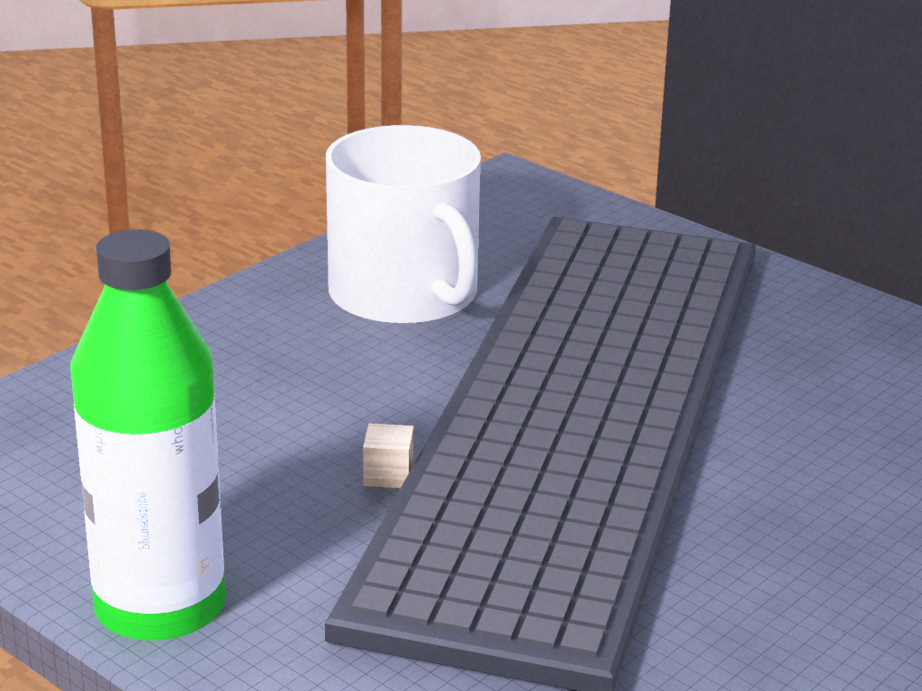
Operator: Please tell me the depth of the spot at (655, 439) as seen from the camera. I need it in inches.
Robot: 38.2
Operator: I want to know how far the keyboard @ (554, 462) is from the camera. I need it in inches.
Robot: 37.3
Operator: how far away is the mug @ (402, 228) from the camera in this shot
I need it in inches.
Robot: 42.4
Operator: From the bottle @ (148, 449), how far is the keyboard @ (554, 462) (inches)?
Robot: 9.2
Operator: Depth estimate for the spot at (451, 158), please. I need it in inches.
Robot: 44.8
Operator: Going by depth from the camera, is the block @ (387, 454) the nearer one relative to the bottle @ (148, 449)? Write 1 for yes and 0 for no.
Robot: 0
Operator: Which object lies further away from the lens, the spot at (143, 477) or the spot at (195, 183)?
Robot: spot at (195, 183)
